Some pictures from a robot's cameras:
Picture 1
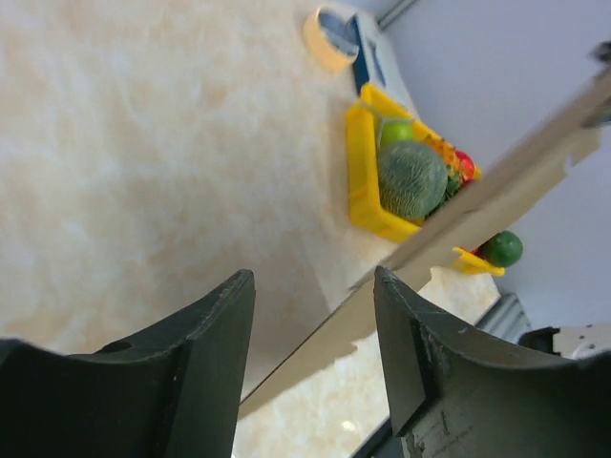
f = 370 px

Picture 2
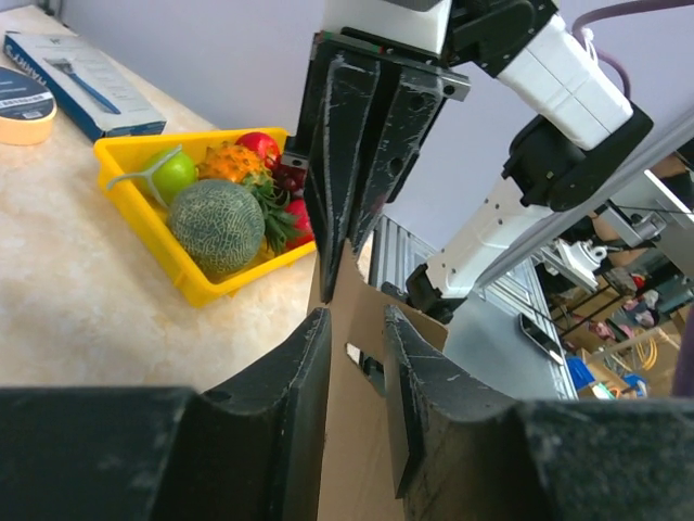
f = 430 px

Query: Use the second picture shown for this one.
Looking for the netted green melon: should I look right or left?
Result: Left
